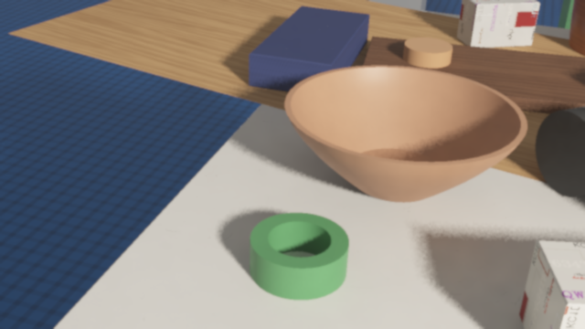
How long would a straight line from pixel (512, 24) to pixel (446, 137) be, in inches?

~10.4 inches.

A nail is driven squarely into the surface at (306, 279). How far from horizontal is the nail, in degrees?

~0°.

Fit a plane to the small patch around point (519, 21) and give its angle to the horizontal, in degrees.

~90°.

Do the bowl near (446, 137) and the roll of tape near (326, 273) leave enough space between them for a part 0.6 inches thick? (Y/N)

Y.

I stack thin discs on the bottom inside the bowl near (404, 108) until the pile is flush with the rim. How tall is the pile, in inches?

~1.7 inches.

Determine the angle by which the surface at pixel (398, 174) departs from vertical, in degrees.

~34°.

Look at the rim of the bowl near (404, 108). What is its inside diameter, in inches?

~5.3 inches.

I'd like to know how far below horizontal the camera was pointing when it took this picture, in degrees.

~28°.

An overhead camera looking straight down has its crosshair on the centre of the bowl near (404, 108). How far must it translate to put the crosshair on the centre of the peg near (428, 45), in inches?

~7.9 inches.

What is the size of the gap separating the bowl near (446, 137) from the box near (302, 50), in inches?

~2.6 inches.

